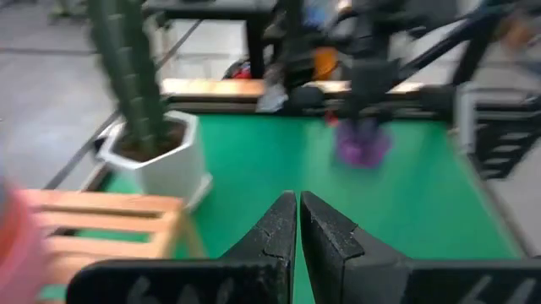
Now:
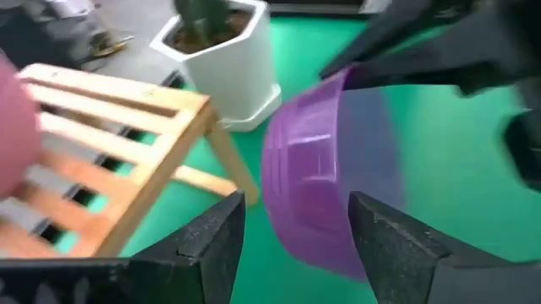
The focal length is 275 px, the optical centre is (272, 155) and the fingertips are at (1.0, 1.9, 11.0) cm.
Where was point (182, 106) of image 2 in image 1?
[163, 208]
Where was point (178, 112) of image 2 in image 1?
[163, 213]
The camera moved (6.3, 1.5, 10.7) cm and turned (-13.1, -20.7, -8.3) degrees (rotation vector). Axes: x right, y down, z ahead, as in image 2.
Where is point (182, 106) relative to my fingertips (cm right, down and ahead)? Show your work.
Same point in image 1: (163, 208)
Lens distortion: small
Corrected for the turn = (163, 208) rotated by (13.1, 20.7, 8.3) degrees = (267, 135)
Disparity in x = 267 - 182 = 85 px
Pixels from centre = 267 - 272 = -5 px
Depth = (focal length * move right - pixels from centre * move ahead) / disparity = (275 * 6.3 - (-5) * 10.7) / 85 = (1732.5 - (-53.5)) / 85 = 1786 / 85 = 21.0 cm
Right of the camera = (x - centre x) * depth / focal length = (182 - 272) * 21.0 / 275 = -6.9 cm
Down from the camera = (y - centre y) * depth / focal length = (106 - 155) * 21.0 / 275 = -3.7 cm
Offset = (right, down, depth) - fingertips = (-6.9, -3.7, 21.0) - (1.0, 1.9, 11.0) = (-7.9, -5.6, 10.0) cm
Between the fingers? no
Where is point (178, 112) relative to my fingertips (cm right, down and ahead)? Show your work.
Same point in image 1: (163, 213)
Lens distortion: small
Corrected for the turn = (163, 213) rotated by (13.1, 20.7, 8.3) degrees = (266, 139)
Disparity in x = 266 - 178 = 88 px
Pixels from centre = 266 - 272 = -6 px
Depth = (focal length * move right - pixels from centre * move ahead) / disparity = (275 * 6.3 - (-6) * 10.7) / 88 = (1732.5 - (-64.2)) / 88 = 1796.7 / 88 = 20.4 cm
Right of the camera = (x - centre x) * depth / focal length = (178 - 272) * 20.4 / 275 = -7.0 cm
Down from the camera = (y - centre y) * depth / focal length = (112 - 155) * 20.4 / 275 = -3.2 cm
Offset = (right, down, depth) - fingertips = (-7.0, -3.2, 20.4) - (1.0, 1.9, 11.0) = (-8.0, -5.1, 9.4) cm
Between the fingers? no
